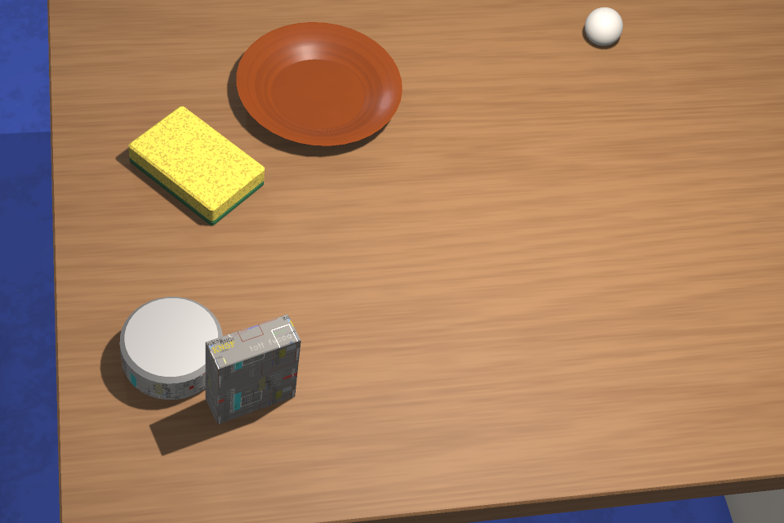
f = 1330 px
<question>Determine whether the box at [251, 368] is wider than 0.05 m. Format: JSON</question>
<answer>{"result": true}</answer>
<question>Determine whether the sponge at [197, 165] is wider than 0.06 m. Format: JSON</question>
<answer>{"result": true}</answer>
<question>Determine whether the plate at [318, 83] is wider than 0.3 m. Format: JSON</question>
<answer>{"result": false}</answer>
